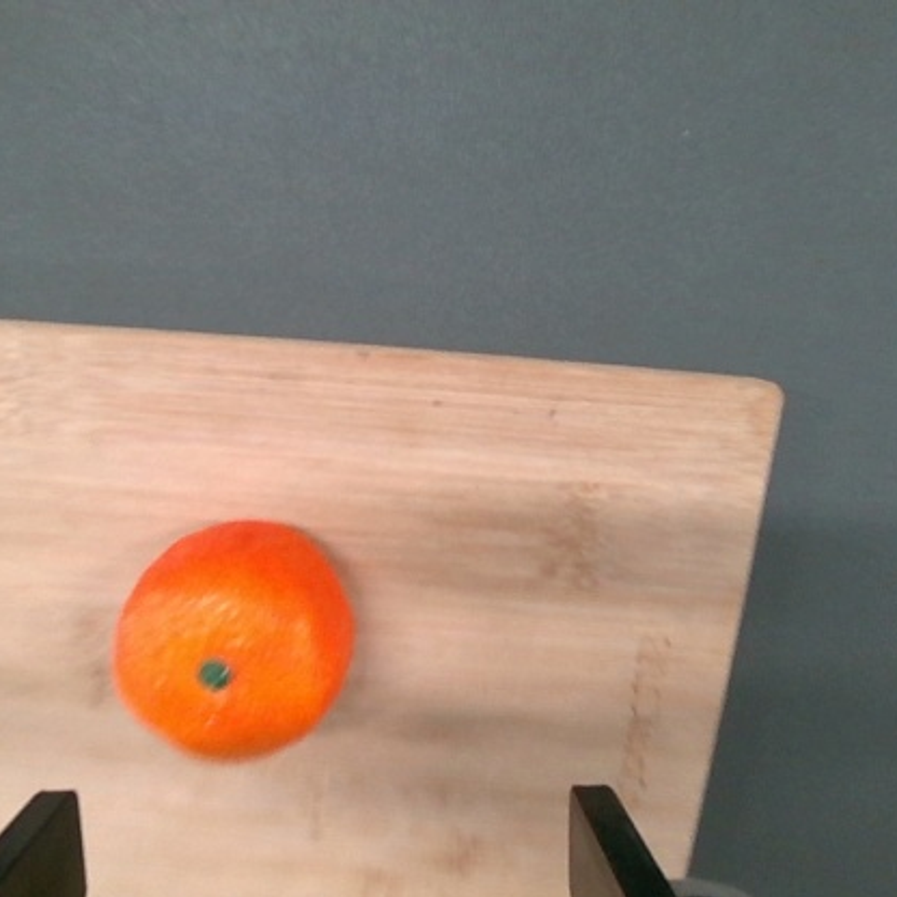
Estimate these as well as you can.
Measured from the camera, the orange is 0.222 m away.
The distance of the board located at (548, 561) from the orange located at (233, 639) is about 0.105 m.
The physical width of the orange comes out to 0.064 m.
